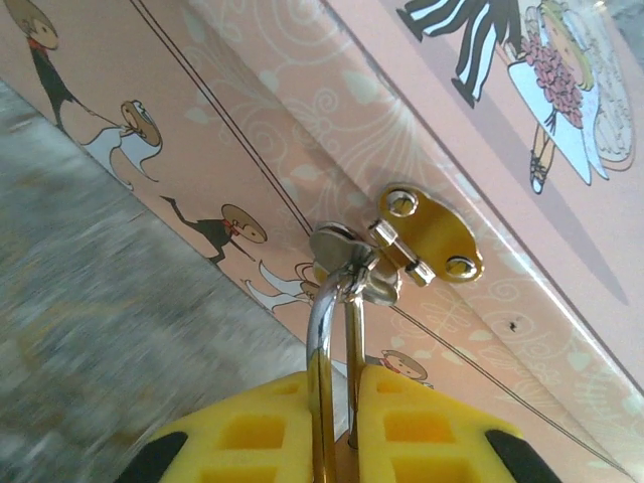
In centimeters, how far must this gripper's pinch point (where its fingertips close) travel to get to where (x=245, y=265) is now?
4.2

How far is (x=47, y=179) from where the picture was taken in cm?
10.1

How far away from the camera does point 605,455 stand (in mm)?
98

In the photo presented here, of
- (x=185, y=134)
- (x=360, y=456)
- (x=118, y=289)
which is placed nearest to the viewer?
(x=360, y=456)

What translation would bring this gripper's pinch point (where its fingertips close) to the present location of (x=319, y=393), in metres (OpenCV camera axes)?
(-0.003, -0.008, -0.024)

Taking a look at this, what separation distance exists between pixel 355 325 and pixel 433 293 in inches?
0.74

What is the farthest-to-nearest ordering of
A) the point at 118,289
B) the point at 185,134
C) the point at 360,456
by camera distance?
the point at 118,289 → the point at 185,134 → the point at 360,456

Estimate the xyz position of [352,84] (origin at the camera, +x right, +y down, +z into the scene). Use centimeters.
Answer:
(0.4, -2.3, 5.7)

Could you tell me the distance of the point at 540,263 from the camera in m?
0.070

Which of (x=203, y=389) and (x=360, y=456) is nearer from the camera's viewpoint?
(x=360, y=456)

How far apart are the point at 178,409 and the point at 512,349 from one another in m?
0.084

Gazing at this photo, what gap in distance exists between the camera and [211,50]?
0.213 feet

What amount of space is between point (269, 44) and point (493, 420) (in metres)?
0.070

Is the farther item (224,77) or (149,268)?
(149,268)

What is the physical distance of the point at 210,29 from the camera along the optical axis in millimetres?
62

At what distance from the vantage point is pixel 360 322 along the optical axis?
0.263ft

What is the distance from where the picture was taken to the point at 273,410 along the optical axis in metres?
0.071

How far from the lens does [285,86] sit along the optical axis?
2.39 inches

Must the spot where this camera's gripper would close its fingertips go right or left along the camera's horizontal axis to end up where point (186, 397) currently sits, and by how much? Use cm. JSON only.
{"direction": "left", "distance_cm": 3.9}

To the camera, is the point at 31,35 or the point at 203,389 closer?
the point at 31,35

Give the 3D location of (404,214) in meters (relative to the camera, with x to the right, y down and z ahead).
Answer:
(0.013, -0.005, 0.067)

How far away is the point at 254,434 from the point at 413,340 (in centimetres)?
5.0

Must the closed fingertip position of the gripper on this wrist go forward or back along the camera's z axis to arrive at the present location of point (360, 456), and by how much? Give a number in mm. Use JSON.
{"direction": "back", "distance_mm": 33}

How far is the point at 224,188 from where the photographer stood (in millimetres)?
90

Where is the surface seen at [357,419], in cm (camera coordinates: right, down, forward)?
(0.6, 3.2, 7.1)

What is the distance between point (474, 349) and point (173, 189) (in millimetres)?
84

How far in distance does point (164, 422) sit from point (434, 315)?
74 millimetres
